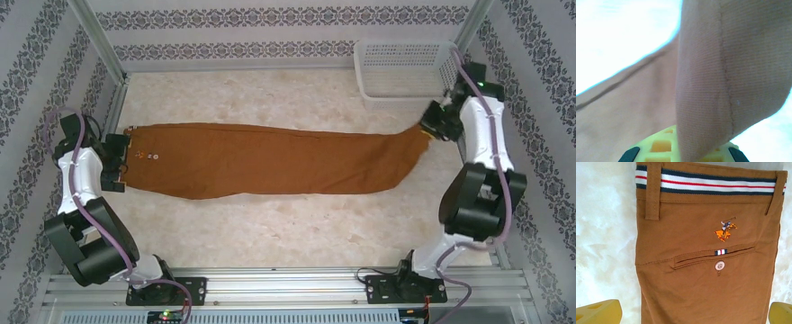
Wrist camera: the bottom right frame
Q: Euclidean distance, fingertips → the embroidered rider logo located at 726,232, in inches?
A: 4.9 in
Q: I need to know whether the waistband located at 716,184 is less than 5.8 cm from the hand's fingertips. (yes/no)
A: no
